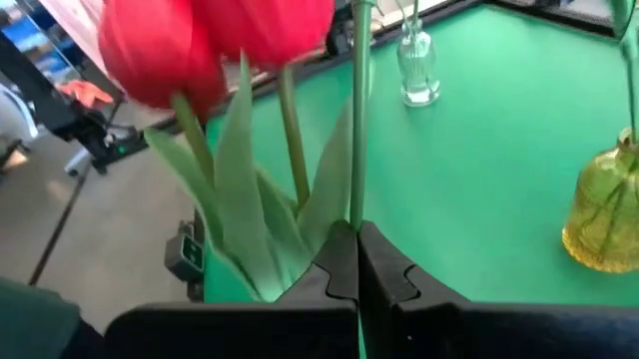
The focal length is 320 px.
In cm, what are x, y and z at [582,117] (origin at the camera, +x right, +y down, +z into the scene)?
(34.9, -8.8, 43.0)

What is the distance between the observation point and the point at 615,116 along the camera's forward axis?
41.5 cm

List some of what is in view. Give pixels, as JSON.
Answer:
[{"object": "thin green stem", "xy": [360, 119]}]

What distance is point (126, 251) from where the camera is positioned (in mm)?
1877

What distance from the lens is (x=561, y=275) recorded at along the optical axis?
30.1 centimetres

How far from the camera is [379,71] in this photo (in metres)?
0.680

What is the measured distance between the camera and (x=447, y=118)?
50.9 centimetres

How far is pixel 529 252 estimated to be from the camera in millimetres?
325

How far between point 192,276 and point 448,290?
41.0 centimetres

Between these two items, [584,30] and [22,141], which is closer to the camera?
[584,30]

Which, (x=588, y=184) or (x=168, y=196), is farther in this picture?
(x=168, y=196)

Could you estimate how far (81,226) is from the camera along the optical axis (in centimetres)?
222.0

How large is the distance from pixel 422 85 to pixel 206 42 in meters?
0.488

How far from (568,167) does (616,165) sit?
0.154 meters

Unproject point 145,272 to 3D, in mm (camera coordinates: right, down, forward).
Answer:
(-948, 483, 1704)

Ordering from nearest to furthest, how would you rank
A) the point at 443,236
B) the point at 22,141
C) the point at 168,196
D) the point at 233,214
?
the point at 233,214 → the point at 443,236 → the point at 168,196 → the point at 22,141

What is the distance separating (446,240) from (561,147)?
7.93 inches

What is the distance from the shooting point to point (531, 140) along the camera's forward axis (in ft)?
1.401
